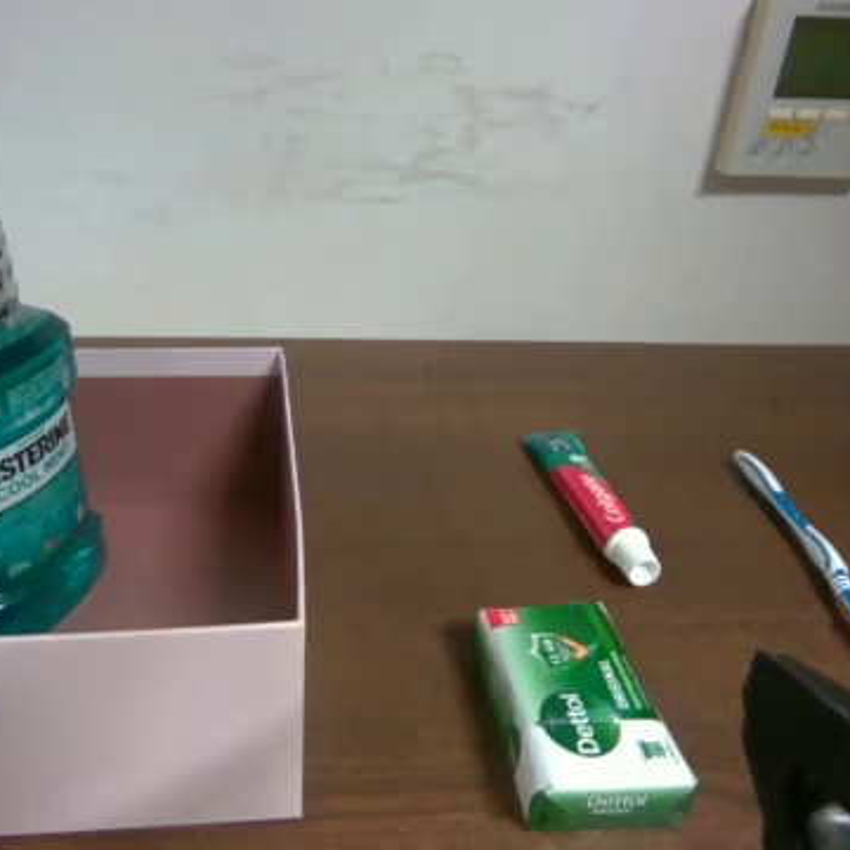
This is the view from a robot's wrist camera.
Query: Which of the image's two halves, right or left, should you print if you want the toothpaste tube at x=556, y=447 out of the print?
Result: left
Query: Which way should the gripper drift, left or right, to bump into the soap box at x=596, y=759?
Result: right
